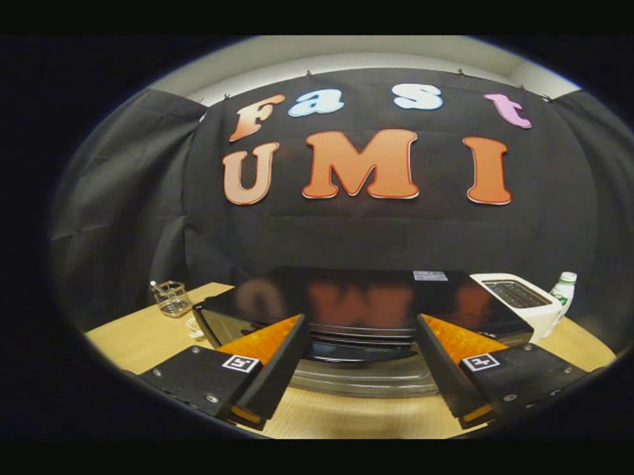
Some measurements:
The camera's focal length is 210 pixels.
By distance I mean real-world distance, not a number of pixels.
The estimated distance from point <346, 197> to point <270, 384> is 0.583 m.
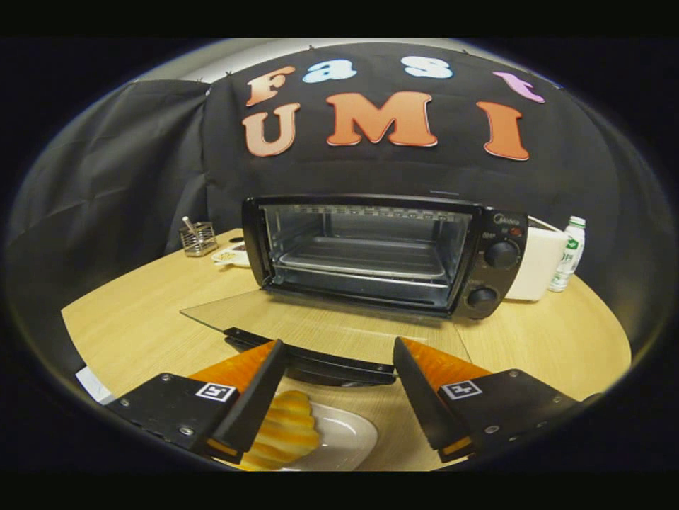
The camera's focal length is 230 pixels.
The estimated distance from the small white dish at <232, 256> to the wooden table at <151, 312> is 0.334 m.
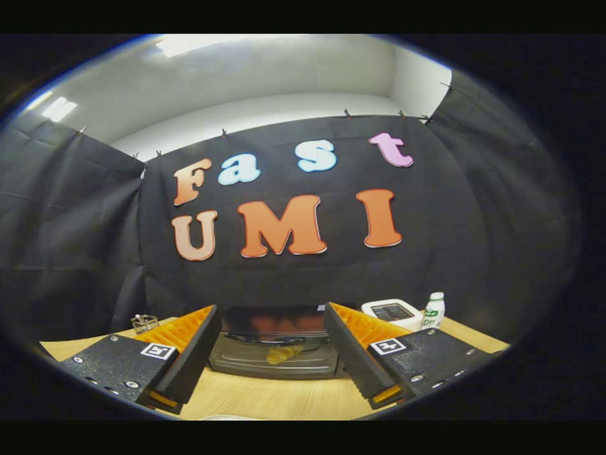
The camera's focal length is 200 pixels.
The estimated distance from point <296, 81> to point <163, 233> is 1.940 m.
